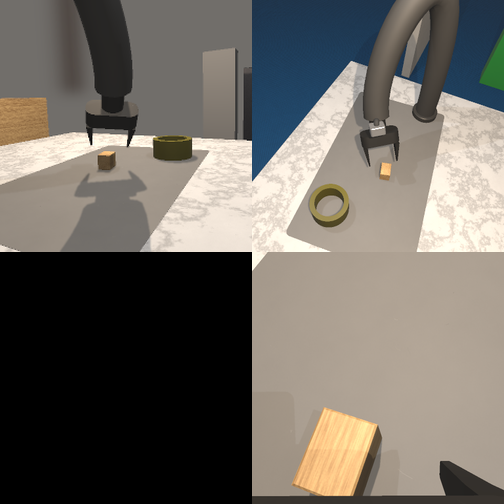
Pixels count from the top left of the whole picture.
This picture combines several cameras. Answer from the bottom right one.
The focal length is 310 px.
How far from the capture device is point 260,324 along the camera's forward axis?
220 millimetres

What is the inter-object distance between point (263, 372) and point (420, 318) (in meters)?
0.11

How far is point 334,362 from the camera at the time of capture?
0.20m

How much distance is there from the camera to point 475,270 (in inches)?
8.74

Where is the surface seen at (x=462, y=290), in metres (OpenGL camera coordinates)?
(0.057, 0.059, -0.217)

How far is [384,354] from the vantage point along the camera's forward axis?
203mm

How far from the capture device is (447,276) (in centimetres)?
22.2

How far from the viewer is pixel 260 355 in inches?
8.28

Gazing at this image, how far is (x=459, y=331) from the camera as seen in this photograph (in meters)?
0.20

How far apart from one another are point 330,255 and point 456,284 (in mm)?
96

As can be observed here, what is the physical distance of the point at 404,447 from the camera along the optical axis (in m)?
0.18

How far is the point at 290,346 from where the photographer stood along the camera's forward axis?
21.1 cm

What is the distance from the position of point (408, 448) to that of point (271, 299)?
144 millimetres

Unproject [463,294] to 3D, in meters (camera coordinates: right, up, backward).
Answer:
(0.058, 0.056, -0.215)

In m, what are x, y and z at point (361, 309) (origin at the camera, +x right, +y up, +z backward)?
(-0.011, 0.047, -0.217)
